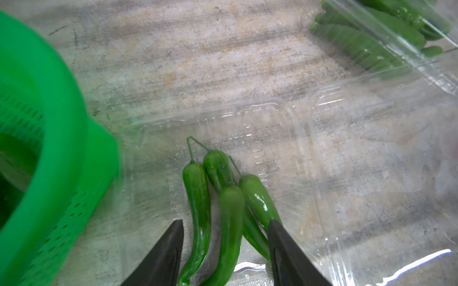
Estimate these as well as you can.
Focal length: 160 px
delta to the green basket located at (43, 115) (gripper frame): Left by 8 cm, then up by 6 cm, then forward by 1 cm.
